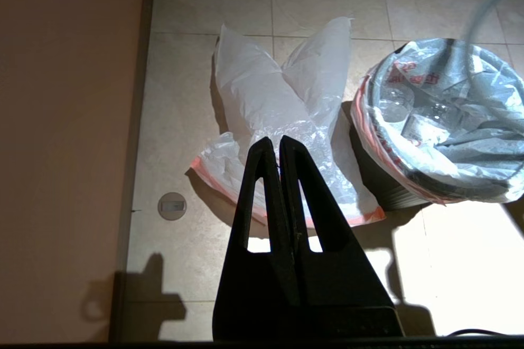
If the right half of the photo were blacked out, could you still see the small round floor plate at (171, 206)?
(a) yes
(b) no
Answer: a
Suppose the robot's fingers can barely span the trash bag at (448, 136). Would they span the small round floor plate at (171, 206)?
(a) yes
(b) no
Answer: a
